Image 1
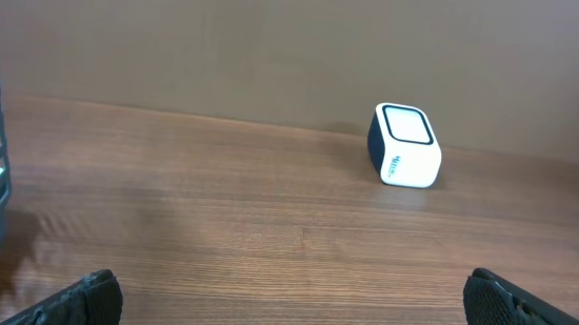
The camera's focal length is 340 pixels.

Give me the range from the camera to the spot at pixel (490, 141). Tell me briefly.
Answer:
Approximately 68.2 cm.
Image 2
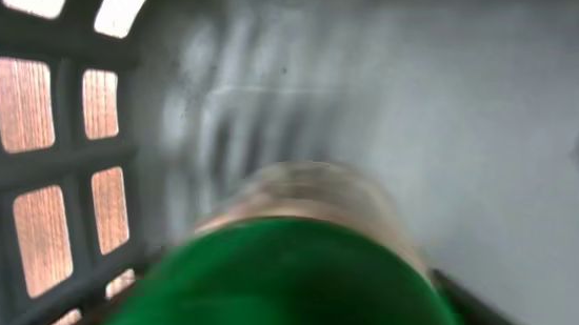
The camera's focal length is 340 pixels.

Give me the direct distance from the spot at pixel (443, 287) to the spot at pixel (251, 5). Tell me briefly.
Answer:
Straight line: 10.0 cm.
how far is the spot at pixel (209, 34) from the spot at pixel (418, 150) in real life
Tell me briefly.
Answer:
Estimated: 8.1 cm.
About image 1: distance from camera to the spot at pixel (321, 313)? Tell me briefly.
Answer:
Somewhere near 29.3 cm.
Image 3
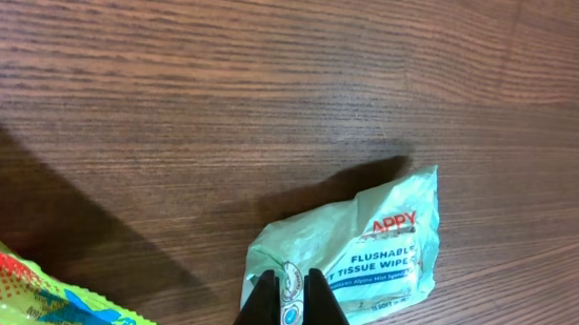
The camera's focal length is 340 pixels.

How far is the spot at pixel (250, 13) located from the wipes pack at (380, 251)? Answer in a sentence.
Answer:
They're about 10.9 cm apart.
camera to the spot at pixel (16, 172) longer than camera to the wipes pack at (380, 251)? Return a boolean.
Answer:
False
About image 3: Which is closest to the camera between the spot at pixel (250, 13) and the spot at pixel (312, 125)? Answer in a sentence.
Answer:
The spot at pixel (250, 13) is closer.
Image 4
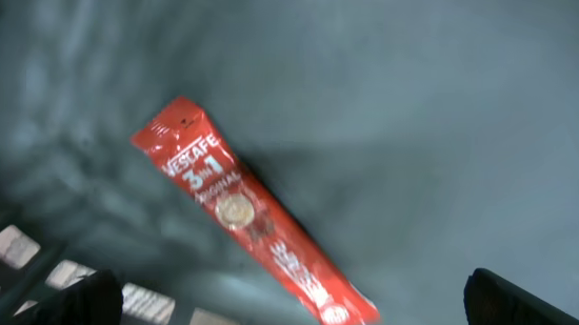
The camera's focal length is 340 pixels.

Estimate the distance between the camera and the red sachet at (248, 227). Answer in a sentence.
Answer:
The red sachet at (248, 227) sits about 16.1 cm away.
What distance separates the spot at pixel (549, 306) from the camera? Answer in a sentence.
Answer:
It's roughly 6.9 cm from the lens.
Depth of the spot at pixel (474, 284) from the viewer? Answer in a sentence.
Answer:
It's 9.0 cm away.
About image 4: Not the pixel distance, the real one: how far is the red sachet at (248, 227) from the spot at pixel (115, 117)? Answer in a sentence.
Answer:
My estimate is 7.6 cm.
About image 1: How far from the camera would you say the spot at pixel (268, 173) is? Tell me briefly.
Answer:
Depth: 48.1 cm.
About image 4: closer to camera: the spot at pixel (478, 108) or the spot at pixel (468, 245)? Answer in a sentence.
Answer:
The spot at pixel (478, 108) is in front.
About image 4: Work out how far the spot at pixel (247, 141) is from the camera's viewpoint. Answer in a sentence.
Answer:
The spot at pixel (247, 141) sits about 14.9 cm away.
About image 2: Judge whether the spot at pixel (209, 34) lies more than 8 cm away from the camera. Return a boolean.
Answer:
True
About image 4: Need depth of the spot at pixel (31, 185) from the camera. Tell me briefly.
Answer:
15.9 cm.
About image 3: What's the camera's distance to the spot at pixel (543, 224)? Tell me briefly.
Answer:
Close to 25.9 cm.
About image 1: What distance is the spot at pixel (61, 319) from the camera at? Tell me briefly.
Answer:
Maybe 7.2 cm.
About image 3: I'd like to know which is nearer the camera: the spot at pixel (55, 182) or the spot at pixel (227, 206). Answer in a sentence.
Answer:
The closer one is the spot at pixel (55, 182).
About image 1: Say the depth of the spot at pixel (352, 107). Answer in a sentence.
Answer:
It's roughly 62.8 cm from the lens.
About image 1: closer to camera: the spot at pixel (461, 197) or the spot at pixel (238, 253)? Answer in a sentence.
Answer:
The spot at pixel (238, 253) sits closer.
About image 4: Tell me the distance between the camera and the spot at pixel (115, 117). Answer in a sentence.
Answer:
It's 14.6 cm away.
